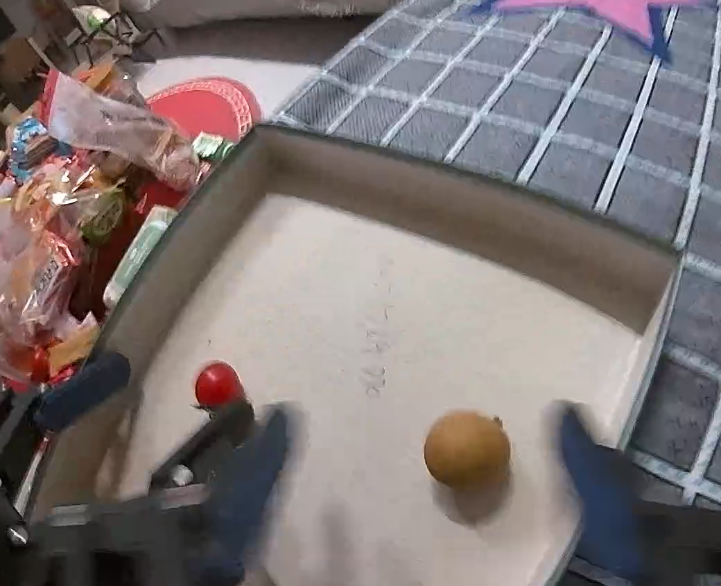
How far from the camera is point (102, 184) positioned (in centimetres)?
58.0

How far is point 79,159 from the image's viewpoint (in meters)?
0.55

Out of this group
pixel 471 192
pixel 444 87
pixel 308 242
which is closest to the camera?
pixel 471 192

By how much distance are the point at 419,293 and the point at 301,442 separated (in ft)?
0.24

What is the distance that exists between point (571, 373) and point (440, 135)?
136 mm

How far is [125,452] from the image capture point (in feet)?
0.61

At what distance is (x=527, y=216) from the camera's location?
145 millimetres

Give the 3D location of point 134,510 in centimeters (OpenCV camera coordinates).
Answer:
(-5.3, 4.7, 7.7)

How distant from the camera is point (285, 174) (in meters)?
0.22

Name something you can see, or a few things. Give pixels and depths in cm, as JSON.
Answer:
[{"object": "tray", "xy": [405, 313], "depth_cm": 16.5}, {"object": "cloth", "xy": [572, 105], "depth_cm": 19.0}, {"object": "round tan fruit", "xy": [468, 448], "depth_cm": 11.5}]

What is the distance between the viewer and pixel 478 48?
234mm

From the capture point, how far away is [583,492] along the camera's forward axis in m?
0.08

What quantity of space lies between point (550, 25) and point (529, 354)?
0.23 meters

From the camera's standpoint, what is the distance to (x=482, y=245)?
165 mm

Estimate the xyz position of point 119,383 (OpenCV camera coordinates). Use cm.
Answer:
(-12.1, 4.3, 18.4)

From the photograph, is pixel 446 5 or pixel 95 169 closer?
pixel 446 5

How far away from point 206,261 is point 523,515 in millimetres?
187
